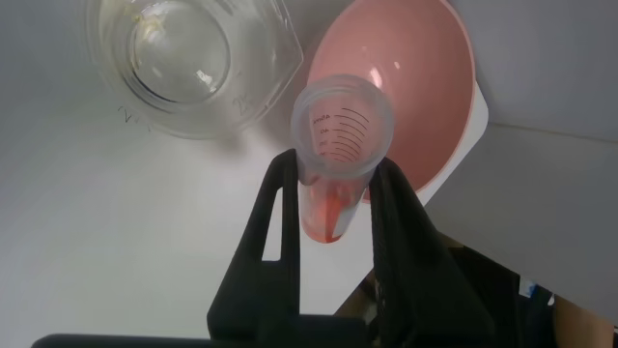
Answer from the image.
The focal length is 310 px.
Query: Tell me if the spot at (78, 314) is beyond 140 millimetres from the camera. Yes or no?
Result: Yes
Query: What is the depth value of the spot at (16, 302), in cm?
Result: Close to 21.6 centimetres.
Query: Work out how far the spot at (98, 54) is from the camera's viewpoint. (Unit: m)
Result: Around 0.196 metres.
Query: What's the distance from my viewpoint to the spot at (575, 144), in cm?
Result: Its depth is about 32.6 centimetres.
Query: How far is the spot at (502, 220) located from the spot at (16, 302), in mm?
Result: Looks like 627 millimetres.
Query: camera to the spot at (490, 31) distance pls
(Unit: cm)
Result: It's 29.0 centimetres away.
